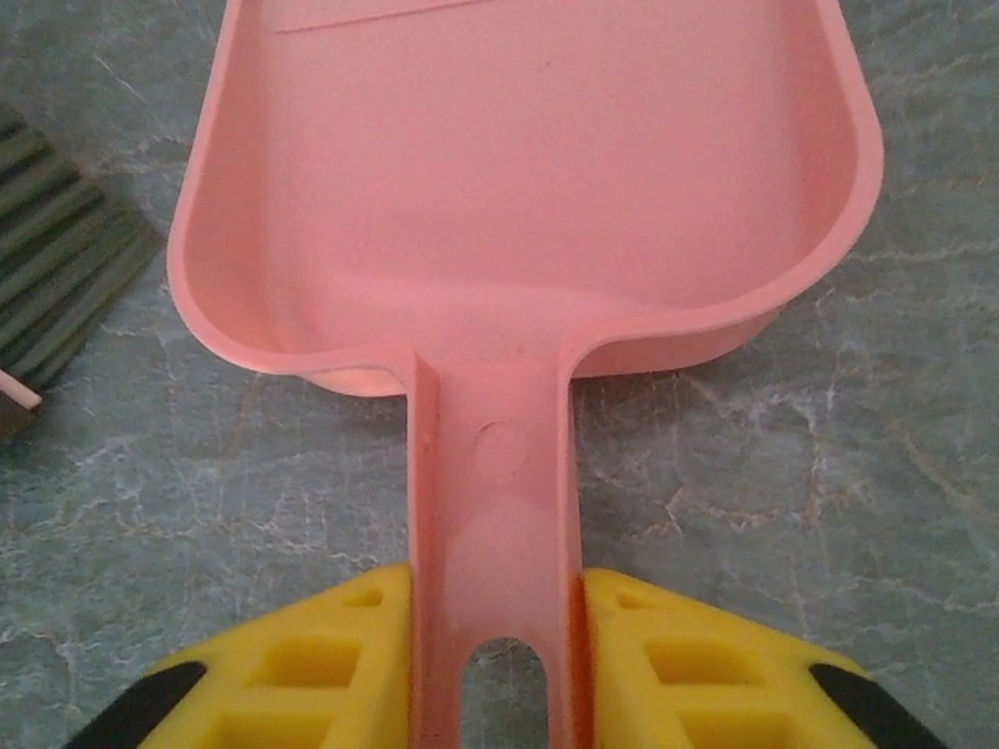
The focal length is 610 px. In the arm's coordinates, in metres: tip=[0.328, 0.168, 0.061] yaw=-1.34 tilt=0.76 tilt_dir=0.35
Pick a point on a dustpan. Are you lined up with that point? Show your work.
Dustpan: pixel (515, 188)
Where the gripper would land if lowered straight down: (508, 598)
Error right in the picture ≈ -0.002 m
Error up in the picture ≈ 0.095 m
Picture right, in the arm's axes = (cos(yaw), sin(yaw)) = (cos(-1.34), sin(-1.34)) = (0.229, -0.973)
Picture up, in the arm's axes = (-sin(yaw), cos(yaw)) = (0.973, 0.229)
Move = error right * picture right + error up * picture up = -0.002 * (0.229, -0.973) + 0.095 * (0.973, 0.229) = (0.092, 0.024) m
Target = tip + move = (0.328, 0.168) + (0.092, 0.024) = (0.420, 0.192) m
Distance to move = sqrt(0.092^2 + 0.024^2) = 0.095 m
Lined up (within 0.02 m)? 0.095 >= 0.02, so no
